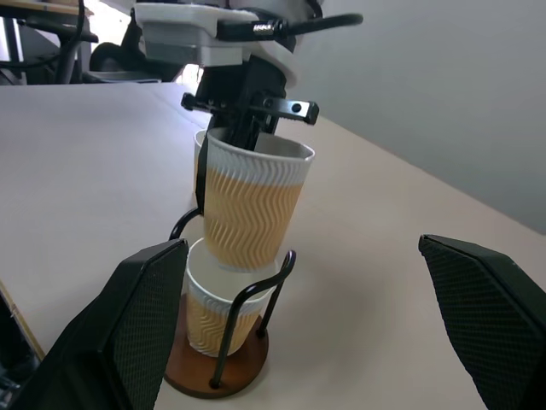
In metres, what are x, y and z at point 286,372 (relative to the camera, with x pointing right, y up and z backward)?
(0.015, -0.147, -0.291)

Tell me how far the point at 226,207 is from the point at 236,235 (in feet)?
0.069

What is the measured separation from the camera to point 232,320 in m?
0.216

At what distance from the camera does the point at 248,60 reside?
0.196 metres

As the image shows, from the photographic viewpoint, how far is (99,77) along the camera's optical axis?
87.7 cm

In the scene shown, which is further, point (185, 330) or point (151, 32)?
point (185, 330)

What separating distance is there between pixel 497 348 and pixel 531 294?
0.044 ft

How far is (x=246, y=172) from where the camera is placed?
19.3 cm

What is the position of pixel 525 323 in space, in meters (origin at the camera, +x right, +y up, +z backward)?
(0.048, -0.022, -0.062)

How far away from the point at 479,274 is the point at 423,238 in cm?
2.8

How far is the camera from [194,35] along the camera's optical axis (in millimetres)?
159

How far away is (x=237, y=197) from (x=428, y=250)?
12.5cm

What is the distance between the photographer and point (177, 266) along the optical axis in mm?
94

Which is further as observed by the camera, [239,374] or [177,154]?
[177,154]

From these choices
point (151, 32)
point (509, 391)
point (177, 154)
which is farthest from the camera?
point (177, 154)

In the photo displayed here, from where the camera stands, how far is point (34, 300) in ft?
0.949

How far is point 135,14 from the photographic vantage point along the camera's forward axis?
0.537 ft
